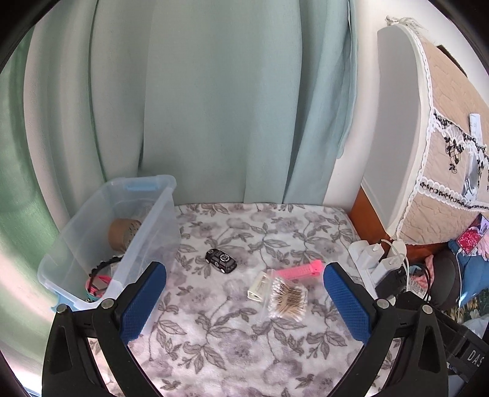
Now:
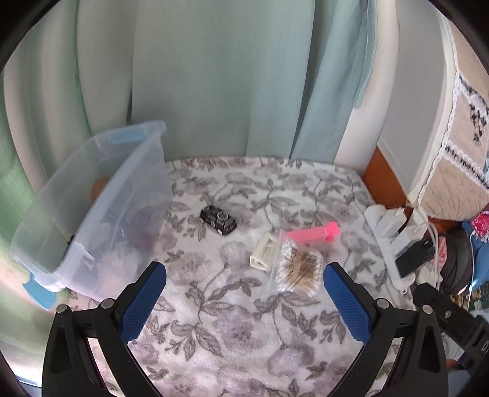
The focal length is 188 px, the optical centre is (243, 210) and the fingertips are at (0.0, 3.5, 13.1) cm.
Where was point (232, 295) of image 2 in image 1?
[233, 321]
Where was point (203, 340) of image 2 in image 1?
[210, 357]
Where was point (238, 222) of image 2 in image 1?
[238, 262]
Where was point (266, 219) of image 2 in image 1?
[261, 260]
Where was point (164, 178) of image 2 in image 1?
[173, 223]
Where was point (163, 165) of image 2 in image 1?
[173, 212]
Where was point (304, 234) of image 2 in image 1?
[293, 271]
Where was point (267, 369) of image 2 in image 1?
[263, 379]
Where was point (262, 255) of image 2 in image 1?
[258, 289]
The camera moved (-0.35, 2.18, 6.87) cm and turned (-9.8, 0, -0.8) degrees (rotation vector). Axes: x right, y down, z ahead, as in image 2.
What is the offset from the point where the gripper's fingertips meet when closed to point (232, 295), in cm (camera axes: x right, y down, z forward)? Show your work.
Match in image 1: (233, 321)
Lens distortion: too large to triangulate
Depth: about 24.9 cm
Right of the camera: about -1.5 cm
Down from the camera: about 12.2 cm
Offset = (right, down, depth) - fingertips = (-1.5, 12.2, 24.9) - (0.0, 3.5, 13.1) = (-1.5, 8.7, 11.8) cm
Between the fingers? no
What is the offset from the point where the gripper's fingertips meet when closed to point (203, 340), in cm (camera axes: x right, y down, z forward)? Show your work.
Match in image 1: (210, 357)
Lens distortion: too large to triangulate
Depth: about 20.4 cm
Right of the camera: about -5.4 cm
Down from the camera: about 17.5 cm
Offset = (right, down, depth) - fingertips = (-5.4, 17.5, 20.4) - (0.0, 3.5, 13.1) = (-5.4, 14.0, 7.3) cm
Between the fingers? no
